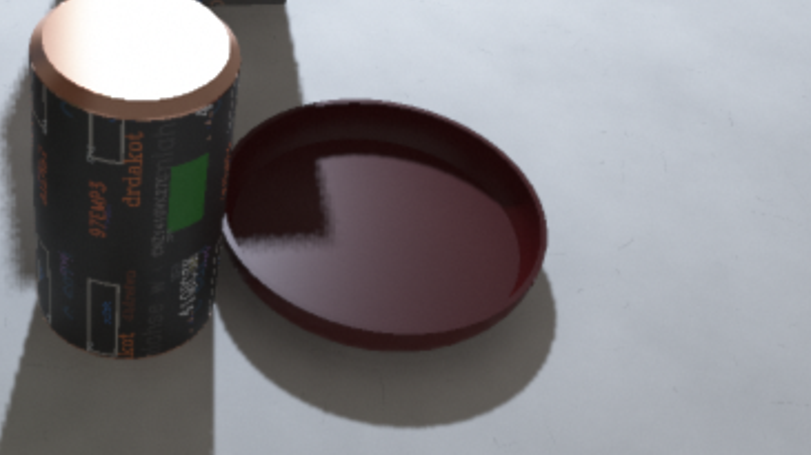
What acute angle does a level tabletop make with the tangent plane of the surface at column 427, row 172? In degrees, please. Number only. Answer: 0
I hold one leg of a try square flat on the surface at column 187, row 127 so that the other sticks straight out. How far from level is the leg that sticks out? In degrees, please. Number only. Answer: 0
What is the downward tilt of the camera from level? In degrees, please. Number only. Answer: 44
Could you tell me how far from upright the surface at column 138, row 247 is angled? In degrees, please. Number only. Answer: 0
